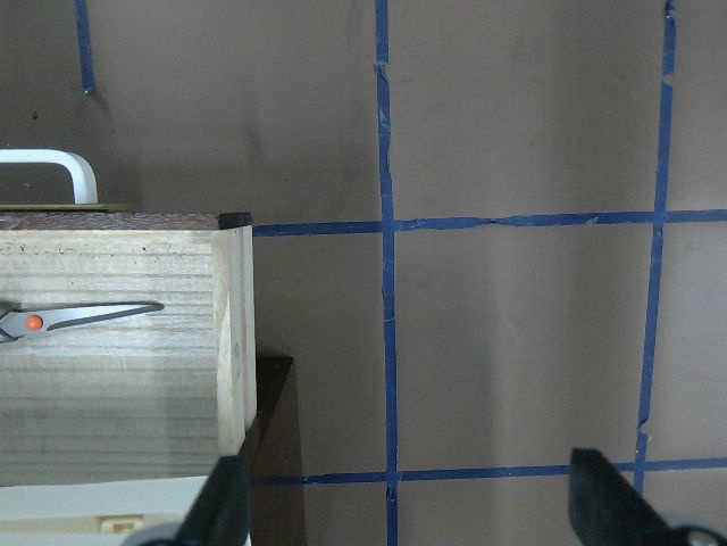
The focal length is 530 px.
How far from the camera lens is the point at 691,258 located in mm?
468

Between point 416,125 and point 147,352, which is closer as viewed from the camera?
point 147,352

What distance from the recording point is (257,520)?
1.011ft

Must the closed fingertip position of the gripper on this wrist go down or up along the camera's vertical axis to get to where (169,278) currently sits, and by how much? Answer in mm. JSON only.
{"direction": "up", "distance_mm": 54}

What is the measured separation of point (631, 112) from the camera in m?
0.444

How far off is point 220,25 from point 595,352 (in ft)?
1.410

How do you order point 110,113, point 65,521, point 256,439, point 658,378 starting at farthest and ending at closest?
point 658,378, point 110,113, point 256,439, point 65,521

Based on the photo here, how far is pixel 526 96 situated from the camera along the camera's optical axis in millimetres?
440

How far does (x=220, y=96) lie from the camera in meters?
0.438

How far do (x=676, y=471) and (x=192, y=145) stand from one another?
0.540 m

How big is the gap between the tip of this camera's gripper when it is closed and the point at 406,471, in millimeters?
368

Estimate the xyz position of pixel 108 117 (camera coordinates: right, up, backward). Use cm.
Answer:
(-21.5, 12.9, -44.0)

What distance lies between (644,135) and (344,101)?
25.6cm

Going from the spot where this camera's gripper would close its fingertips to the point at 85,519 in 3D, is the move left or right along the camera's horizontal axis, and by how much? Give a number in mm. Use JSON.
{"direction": "left", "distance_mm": 142}

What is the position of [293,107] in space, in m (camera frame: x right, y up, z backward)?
(-0.060, 0.138, -0.440)

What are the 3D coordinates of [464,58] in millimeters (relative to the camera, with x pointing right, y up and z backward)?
(81, 176, -434)

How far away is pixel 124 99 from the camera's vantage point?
43.7cm

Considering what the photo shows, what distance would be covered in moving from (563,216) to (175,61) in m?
0.352

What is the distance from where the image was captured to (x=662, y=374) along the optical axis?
0.488 meters

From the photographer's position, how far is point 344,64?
1.423 ft

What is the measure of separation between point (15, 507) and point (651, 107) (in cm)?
51.8

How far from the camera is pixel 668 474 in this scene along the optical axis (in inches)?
19.98

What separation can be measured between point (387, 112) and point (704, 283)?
32.1 centimetres

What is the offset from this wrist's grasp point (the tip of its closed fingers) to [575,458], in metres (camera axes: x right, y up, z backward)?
(0.045, 0.008, 0.018)

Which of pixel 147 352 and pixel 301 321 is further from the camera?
pixel 301 321

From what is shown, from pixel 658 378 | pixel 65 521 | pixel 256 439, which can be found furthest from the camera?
pixel 658 378

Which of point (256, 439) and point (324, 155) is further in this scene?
point (324, 155)
